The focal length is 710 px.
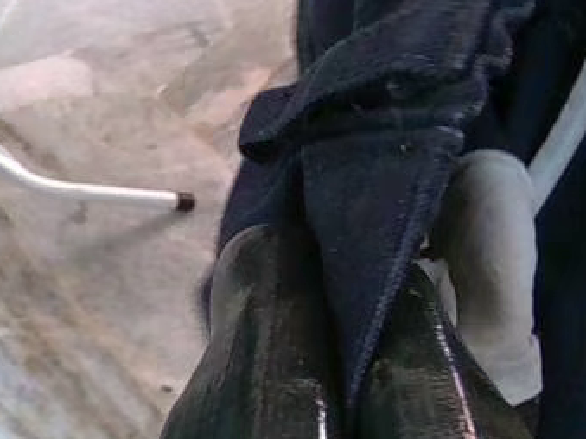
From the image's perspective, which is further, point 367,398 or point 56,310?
point 56,310

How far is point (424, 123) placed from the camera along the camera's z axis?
0.076 m

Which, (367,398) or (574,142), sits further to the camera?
(574,142)

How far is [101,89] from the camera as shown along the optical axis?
1182 millimetres

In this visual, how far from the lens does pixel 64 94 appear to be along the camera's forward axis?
3.836 feet

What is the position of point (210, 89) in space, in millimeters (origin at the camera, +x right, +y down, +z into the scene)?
(-143, -225, 1202)

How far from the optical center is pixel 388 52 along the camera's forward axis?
0.268 feet

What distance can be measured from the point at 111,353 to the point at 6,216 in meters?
0.278

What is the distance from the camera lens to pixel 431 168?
0.234 ft

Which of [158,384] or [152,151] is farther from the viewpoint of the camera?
[152,151]

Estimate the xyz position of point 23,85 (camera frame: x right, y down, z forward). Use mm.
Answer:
(-457, -227, 1174)

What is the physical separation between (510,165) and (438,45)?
0.025 meters

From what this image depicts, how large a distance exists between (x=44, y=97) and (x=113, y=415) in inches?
22.98

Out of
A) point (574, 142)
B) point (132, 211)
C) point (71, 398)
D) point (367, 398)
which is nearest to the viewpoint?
point (367, 398)

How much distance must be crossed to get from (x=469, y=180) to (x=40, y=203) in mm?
1006

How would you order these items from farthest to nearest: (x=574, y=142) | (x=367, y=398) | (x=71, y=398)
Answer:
(x=71, y=398), (x=574, y=142), (x=367, y=398)

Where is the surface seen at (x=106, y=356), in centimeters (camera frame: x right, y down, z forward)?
(-23.6, 17.3, 87.8)

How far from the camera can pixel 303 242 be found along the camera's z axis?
79mm

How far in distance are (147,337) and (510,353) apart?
841 mm

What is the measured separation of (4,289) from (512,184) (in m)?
0.934

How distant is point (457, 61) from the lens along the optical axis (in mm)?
77

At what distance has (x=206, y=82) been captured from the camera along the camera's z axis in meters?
1.214

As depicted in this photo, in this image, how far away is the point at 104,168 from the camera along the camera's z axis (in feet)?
3.516
